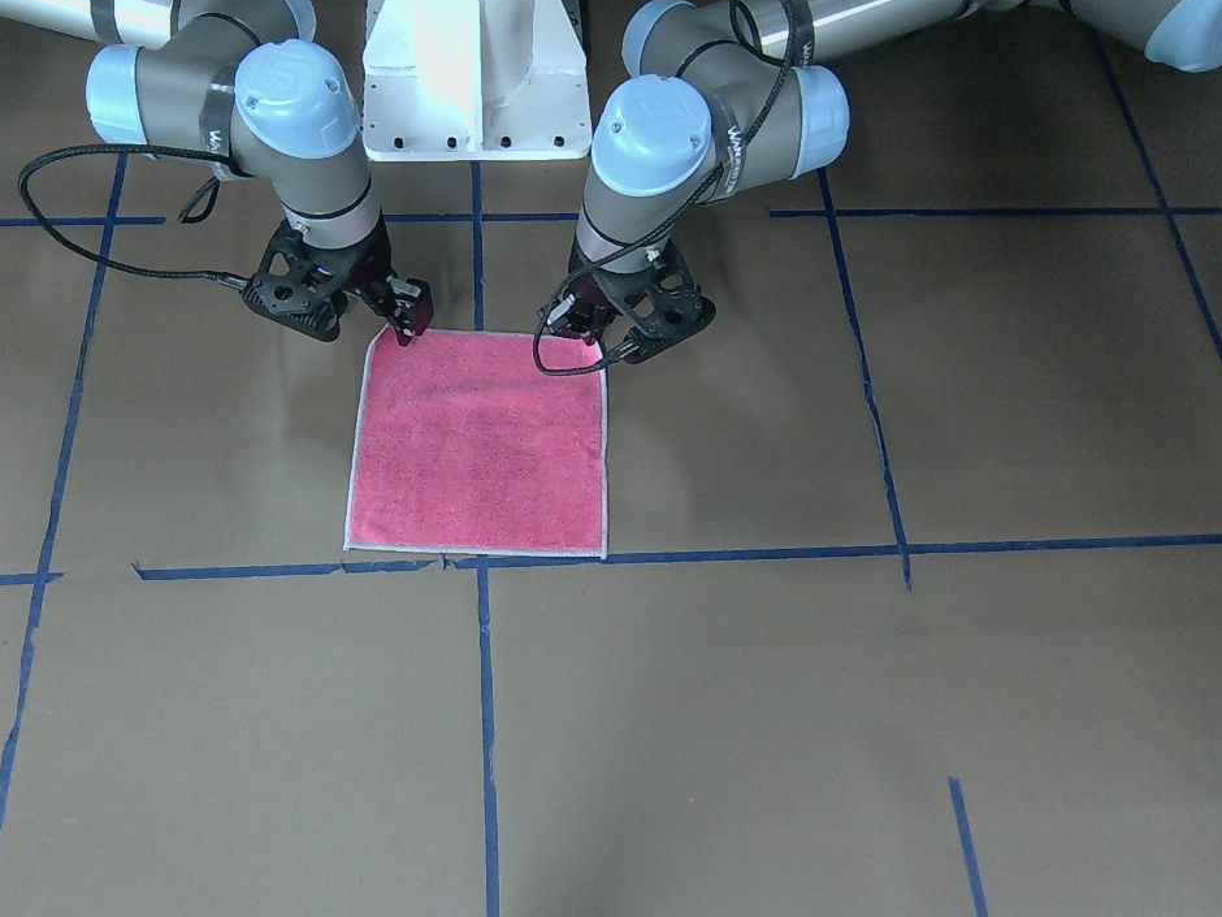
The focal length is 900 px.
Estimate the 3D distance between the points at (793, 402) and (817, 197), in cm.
26.9
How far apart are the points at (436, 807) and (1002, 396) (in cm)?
68.7
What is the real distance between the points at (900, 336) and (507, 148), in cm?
47.9
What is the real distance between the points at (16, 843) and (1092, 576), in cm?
96.9
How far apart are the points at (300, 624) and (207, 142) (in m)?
0.409
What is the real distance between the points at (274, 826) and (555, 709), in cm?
24.8
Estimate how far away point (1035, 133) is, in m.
1.078
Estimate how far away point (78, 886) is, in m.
0.711
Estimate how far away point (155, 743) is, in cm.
75.6
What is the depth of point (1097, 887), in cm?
74.5
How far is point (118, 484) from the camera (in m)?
0.849
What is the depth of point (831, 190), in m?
1.030
